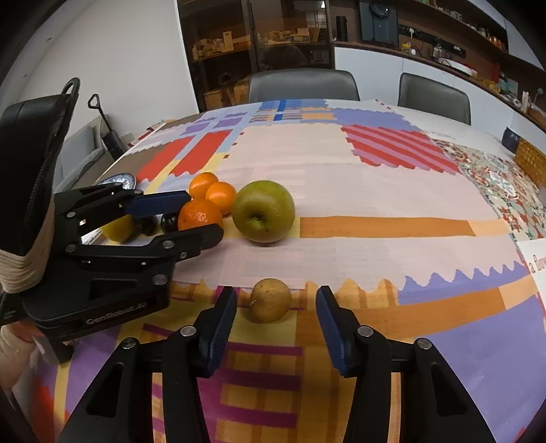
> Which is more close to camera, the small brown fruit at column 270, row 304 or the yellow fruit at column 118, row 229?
The small brown fruit
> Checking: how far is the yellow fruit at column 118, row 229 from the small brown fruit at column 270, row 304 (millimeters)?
178 millimeters
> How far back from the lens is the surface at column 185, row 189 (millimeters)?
246 millimeters
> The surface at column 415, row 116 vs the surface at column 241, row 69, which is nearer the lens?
The surface at column 415, row 116
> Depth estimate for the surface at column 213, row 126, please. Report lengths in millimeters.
429 millimeters
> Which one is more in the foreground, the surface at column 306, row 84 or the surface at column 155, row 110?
The surface at column 306, row 84
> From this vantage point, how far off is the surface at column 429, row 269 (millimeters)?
135 millimeters
